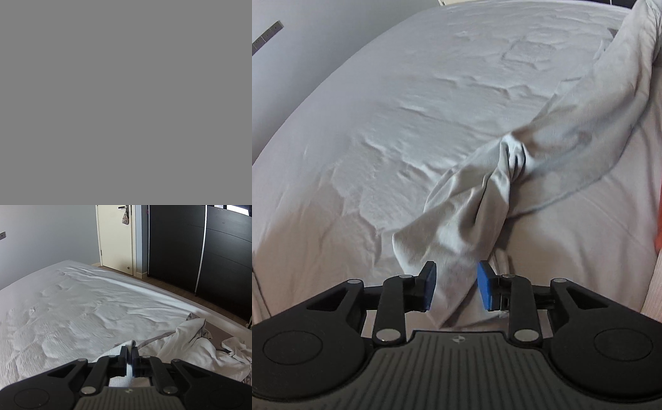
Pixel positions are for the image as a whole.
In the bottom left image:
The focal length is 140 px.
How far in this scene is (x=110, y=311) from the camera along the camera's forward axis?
20.00 inches

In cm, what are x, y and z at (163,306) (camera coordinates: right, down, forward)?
(14.2, -0.4, 51.4)

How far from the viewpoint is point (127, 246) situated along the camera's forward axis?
5.713 feet

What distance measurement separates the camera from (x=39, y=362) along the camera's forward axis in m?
0.324

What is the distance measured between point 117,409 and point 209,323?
1.541 feet

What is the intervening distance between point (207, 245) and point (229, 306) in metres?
0.628

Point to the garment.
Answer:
(129, 345)

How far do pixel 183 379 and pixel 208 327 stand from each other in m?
0.404

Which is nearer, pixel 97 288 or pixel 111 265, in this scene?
pixel 97 288

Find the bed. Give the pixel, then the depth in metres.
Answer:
[66,306], 0.545 metres

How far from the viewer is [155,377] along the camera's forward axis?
0.211 ft

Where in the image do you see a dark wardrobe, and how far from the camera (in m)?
[225,252], 0.943 m

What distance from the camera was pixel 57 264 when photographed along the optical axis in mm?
1099

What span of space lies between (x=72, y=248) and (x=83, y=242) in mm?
196

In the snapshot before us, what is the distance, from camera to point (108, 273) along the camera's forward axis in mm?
808

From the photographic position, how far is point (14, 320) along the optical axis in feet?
1.590

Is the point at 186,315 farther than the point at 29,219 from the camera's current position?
No

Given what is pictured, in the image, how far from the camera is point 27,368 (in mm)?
304

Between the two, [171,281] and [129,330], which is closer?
[129,330]

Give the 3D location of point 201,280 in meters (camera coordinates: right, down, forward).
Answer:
(0.764, -0.282, 1.265)

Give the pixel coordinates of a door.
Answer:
(116, 231)
